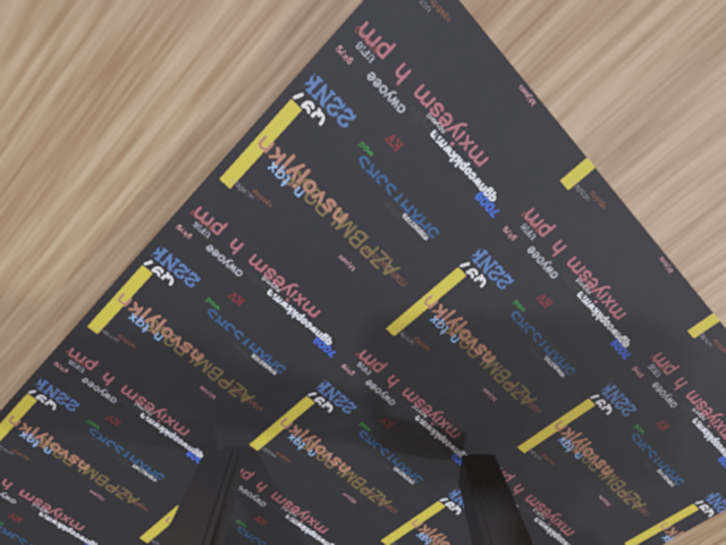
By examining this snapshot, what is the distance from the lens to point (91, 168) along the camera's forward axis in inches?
4.58

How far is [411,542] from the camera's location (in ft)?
0.490

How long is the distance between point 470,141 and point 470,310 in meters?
0.039

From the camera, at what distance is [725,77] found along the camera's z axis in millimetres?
107

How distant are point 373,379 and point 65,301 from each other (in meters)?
0.083

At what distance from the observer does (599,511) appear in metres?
0.143

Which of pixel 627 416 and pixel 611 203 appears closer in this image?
pixel 611 203

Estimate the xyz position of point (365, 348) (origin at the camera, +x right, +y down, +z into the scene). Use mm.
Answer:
(1, 19, 123)

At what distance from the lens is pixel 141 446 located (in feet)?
0.446

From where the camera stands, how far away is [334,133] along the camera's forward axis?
4.03 inches

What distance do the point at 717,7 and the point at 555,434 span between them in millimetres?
104

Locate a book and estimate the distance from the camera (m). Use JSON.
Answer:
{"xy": [385, 327], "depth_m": 0.120}

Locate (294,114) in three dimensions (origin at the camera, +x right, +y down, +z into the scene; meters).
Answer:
(-0.014, -0.032, 0.101)

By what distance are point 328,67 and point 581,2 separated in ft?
0.176

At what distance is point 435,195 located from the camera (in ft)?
0.352

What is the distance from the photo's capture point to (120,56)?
0.107 meters

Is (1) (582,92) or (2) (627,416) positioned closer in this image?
(1) (582,92)
